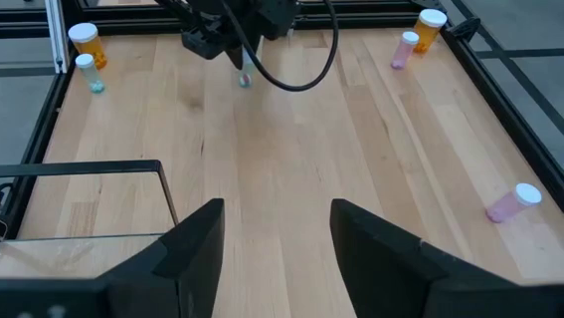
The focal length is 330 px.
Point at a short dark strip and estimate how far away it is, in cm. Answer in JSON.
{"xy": [1, 72], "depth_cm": 167.5}
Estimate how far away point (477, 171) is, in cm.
46.5
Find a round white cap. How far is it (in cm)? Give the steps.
Location: (432, 17)
Endpoints: (420, 12), (444, 23)
Size in the image = √((444 - 420)² + (23 - 12)²) = 26 px
Real size ≈ 4.5 cm
Distance from the camera = focal length · real size / size in the image = 330 · 4.5 / 26 = 57.1 cm
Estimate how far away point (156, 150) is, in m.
0.481
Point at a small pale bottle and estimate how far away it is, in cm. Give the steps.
Location: (85, 63)
Endpoints: (81, 54), (100, 92)
Size in the image = √((100 - 81)² + (92 - 54)²) = 42 px
Real size ≈ 6.7 cm
Distance from the camera = focal length · real size / size in the image = 330 · 6.7 / 42 = 52.6 cm
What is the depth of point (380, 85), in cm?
56.7
